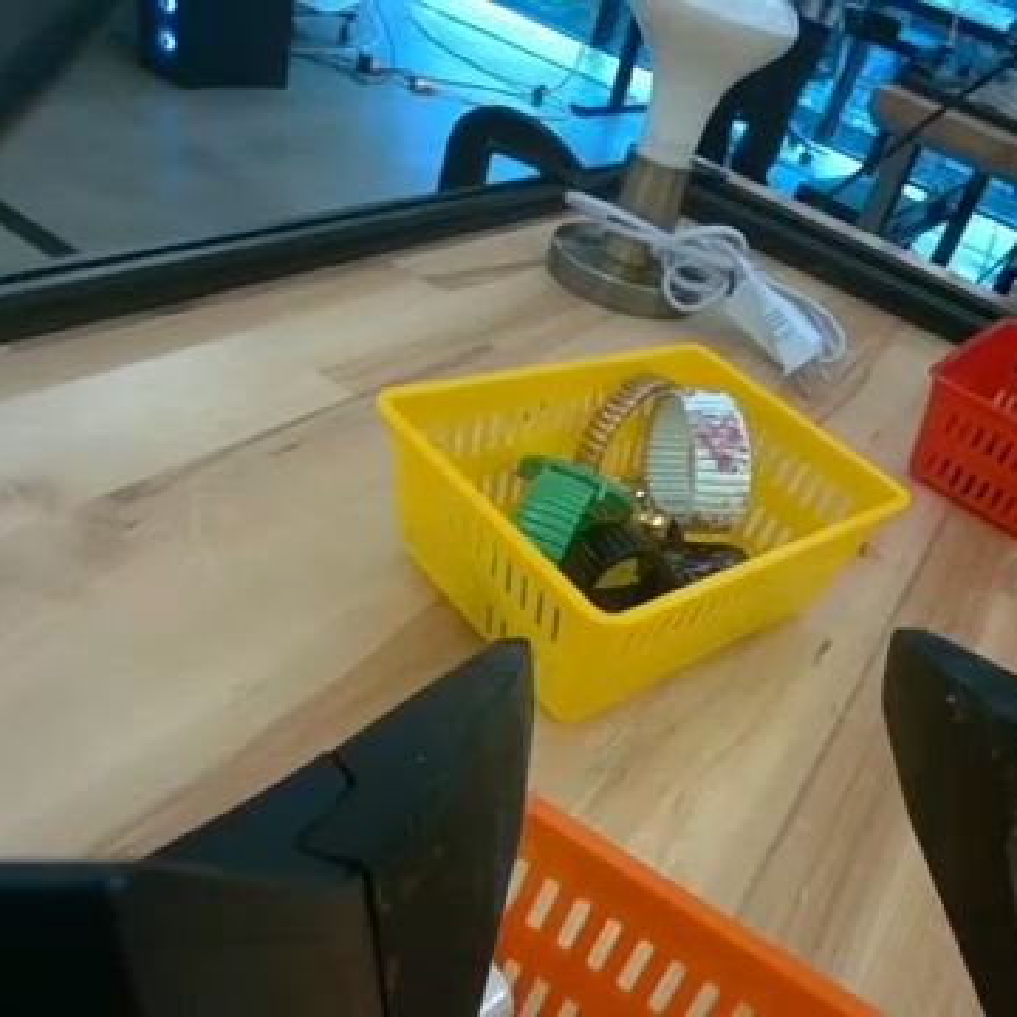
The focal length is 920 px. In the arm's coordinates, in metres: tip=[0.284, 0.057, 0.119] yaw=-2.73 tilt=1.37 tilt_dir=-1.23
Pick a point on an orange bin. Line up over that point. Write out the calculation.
Orange bin: pixel (645, 947)
Going straight down, the gripper lands: below the picture
Gap right in the picture: about 0.017 m
Gap up in the picture: about 0.019 m
Picture right, in the arm's axes = (cos(yaw), sin(yaw)) = (cos(-2.73), sin(-2.73)) = (-0.916, -0.400)
Picture up, in the arm's axes = (-sin(yaw), cos(yaw)) = (0.400, -0.916)
Move = gap right * picture right + gap up * picture up = 0.017 * (-0.916, -0.400) + 0.019 * (0.400, -0.916) = (-0.008, -0.024) m
Target = tip + move = (0.284, 0.057) + (-0.008, -0.024) = (0.276, 0.033) m
Length of the move = sqrt((-0.008)^2 + (-0.024)^2) = 0.025 m
Lined up already (within 0.02 m)? 0.025 >= 0.02, so no
